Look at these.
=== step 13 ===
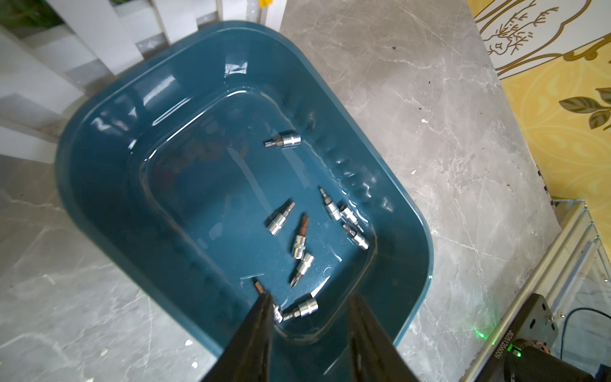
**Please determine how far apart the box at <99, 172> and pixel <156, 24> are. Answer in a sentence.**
The estimated distance from pixel <156, 24> to the box at <99, 172> is 8.7 cm.

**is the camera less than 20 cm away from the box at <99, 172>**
Yes

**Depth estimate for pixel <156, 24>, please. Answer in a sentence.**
From the viewpoint of this photo, pixel <156, 24> is 11.7 cm away.

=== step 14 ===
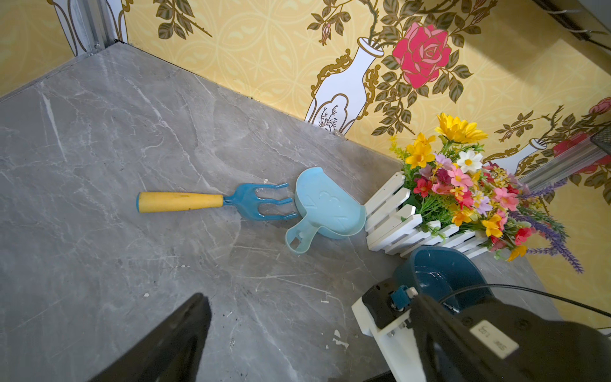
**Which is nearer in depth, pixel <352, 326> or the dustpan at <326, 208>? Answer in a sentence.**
In this photo, of pixel <352, 326> and the dustpan at <326, 208>, the one closer to the camera is pixel <352, 326>.

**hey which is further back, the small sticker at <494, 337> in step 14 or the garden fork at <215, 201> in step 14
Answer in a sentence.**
For the small sticker at <494, 337> in step 14 versus the garden fork at <215, 201> in step 14, the deeper object is the garden fork.

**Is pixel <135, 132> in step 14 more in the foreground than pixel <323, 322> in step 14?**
No

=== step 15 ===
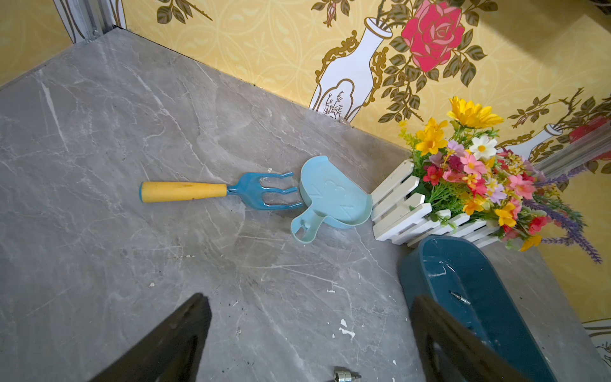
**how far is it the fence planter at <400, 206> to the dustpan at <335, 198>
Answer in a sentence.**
The Euclidean distance from the fence planter at <400, 206> to the dustpan at <335, 198> measures 11.4 cm.

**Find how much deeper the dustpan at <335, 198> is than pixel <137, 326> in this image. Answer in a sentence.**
The additional distance from the camera to the dustpan at <335, 198>, beyond pixel <137, 326>, is 18.9 cm.

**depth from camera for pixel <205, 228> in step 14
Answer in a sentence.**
In camera coordinates, pixel <205, 228> in step 14 has a depth of 29.9 cm.

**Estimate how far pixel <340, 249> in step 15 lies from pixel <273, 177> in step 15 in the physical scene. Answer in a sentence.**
In the real scene, pixel <273, 177> in step 15 and pixel <340, 249> in step 15 are separated by 16.1 cm, point to point.

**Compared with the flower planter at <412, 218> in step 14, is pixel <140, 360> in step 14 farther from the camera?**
No

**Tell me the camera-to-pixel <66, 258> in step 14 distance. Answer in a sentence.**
The range from the camera to pixel <66, 258> in step 14 is 22.5 cm.

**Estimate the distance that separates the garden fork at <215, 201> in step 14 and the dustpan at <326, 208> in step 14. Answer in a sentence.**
In the real scene, the garden fork at <215, 201> in step 14 and the dustpan at <326, 208> in step 14 are separated by 19.9 cm, point to point.

